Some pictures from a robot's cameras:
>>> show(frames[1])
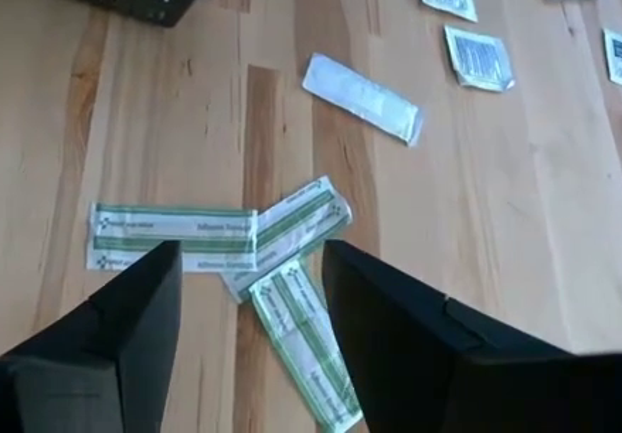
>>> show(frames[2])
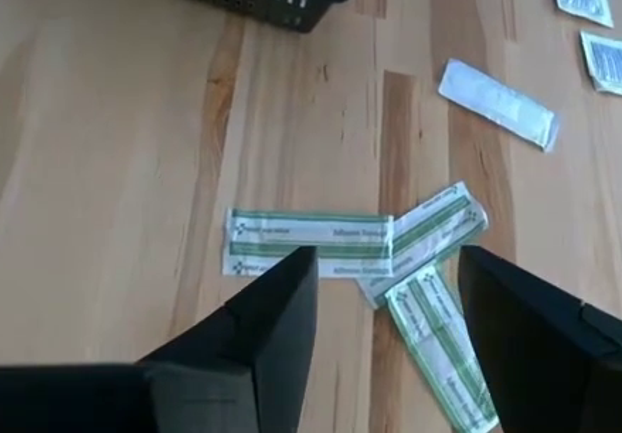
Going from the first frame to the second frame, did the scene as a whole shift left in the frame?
no
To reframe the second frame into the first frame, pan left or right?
right
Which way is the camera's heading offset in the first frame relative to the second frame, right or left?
right
